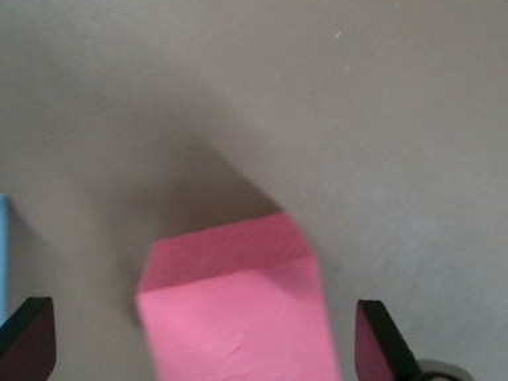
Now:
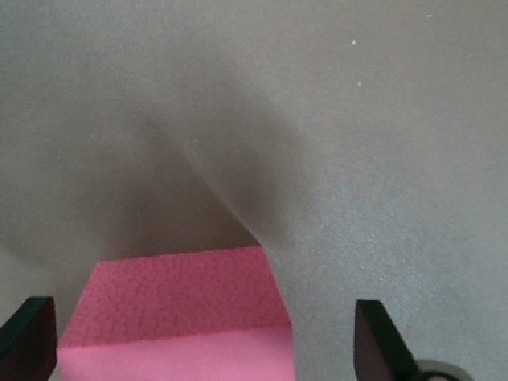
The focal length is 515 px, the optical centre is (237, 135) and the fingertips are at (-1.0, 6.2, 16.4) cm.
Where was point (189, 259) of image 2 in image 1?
[228, 229]
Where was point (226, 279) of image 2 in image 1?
[259, 237]
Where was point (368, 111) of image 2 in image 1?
[359, 92]
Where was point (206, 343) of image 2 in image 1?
[248, 278]
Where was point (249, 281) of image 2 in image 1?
[277, 235]
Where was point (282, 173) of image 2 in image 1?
[294, 154]
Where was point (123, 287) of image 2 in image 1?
[178, 254]
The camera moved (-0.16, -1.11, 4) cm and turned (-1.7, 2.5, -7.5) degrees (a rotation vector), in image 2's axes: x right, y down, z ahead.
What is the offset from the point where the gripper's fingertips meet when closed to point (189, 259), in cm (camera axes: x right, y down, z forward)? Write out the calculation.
Same point in image 1: (228, 229)
Lens distortion: small
With the camera's turn undone = (228, 229) rotated by (1.7, -2.5, 7.5) degrees = (194, 210)
Disparity in y = 210 − 259 = -49 px
Pixels from centre = 210 − 135 = 75 px
Depth = (focal length × move down − pixels from centre × move ahead) / disparity = (515 × (-1.11) − 75 × 4) / (-49) = (-571.65 − 300) / (-49) = -871.65 / (-49) = 17.8 cm
Right of the camera = (x − centre x) × depth / focal length = (189 − 237) × 17.8 / 515 = -1.7 cm
Down from the camera = (y − centre y) × depth / focal length = (259 − 135) × 17.8 / 515 = 4.3 cm
Offset = (right, down, depth) − fingertips = (-1.7, 4.3, 17.8) − (-1.0, 6.2, 16.4) = (-0.7, -1.9, 1.4) cm
Between the fingers? no
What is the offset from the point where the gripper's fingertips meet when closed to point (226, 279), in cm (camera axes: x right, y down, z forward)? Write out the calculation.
Same point in image 1: (259, 237)
Lens distortion: small
With the camera's turn undone = (259, 237) rotated by (1.7, -2.5, 7.5) degrees = (224, 222)
Disparity in y = 222 − 279 = -57 px
Pixels from centre = 222 − 135 = 87 px
Depth = (focal length × move down − pixels from centre × move ahead) / disparity = (515 × (-1.11) − 87 × 4) / (-57) = (-571.65 − 348) / (-57) = -919.65 / (-57) = 16.1 cm
Right of the camera = (x − centre x) × depth / focal length = (226 − 237) × 16.1 / 515 = -0.3 cm
Down from the camera = (y − centre y) × depth / focal length = (279 − 135) × 16.1 / 515 = 4.5 cm
Offset = (right, down, depth) − fingertips = (-0.3, 4.5, 16.1) − (-1.0, 6.2, 16.4) = (0.7, -1.7, -0.3) cm
Between the fingers? maybe
